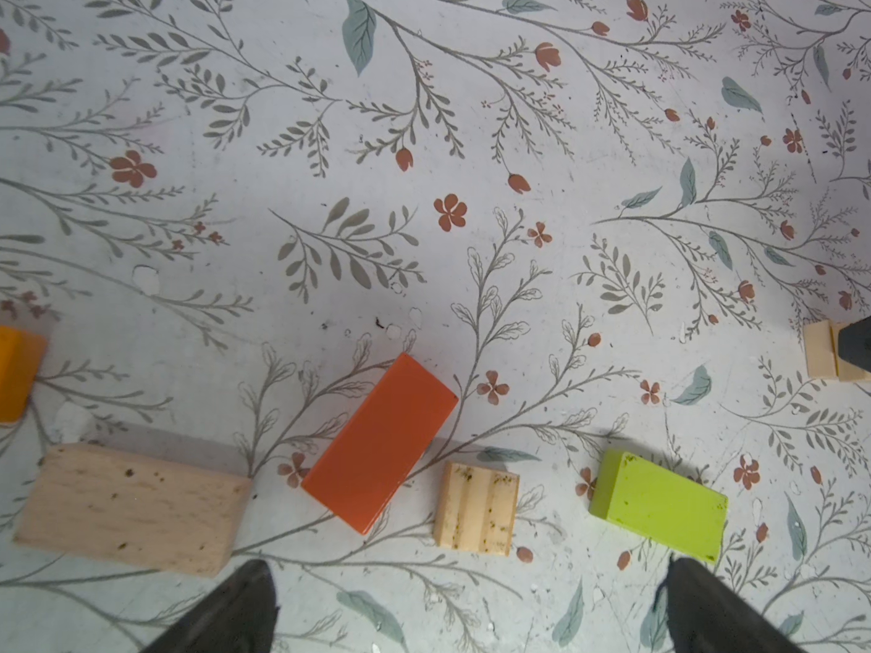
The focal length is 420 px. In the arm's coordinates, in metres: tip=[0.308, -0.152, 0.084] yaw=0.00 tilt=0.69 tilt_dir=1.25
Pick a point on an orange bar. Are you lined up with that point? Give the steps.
Orange bar: at (380, 444)
Spot straight below the gripper: (422, 513)
Error right in the picture ≈ -0.018 m
Error up in the picture ≈ 0.028 m
Picture right, in the arm's axes = (cos(yaw), sin(yaw)) = (cos(0.00), sin(0.00)) = (1.000, 0.000)
Picture up, in the arm's axes = (-sin(yaw), cos(yaw)) = (0.000, 1.000)
Move = error right × picture right + error up × picture up = -0.018 × (1.000, 0.000) + 0.028 × (0.000, 1.000) = (-0.018, 0.028) m
Target = tip + move = (0.308, -0.152) + (-0.018, 0.028) = (0.290, -0.124) m
Distance to move = √((-0.018)² + 0.028²) = 0.033 m
Lined up (within 0.02 m)? 0.033 ≥ 0.02, so no
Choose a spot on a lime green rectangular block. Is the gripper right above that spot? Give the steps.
Lime green rectangular block: at (648, 500)
Spot straight below the gripper: (422, 513)
Error right in the picture ≈ 0.099 m
Error up in the picture ≈ 0.003 m
Picture right, in the arm's axes = (cos(yaw), sin(yaw)) = (cos(0.00), sin(0.00)) = (1.000, 0.000)
Picture up, in the arm's axes = (-sin(yaw), cos(yaw)) = (0.000, 1.000)
Move = error right × picture right + error up × picture up = 0.099 × (1.000, 0.000) + 0.003 × (0.000, 1.000) = (0.099, 0.003) m
Target = tip + move = (0.308, -0.152) + (0.099, 0.003) = (0.407, -0.149) m
Distance to move = √(0.099² + 0.003²) = 0.099 m
Lined up (within 0.02 m)? 0.099 ≥ 0.02, so no
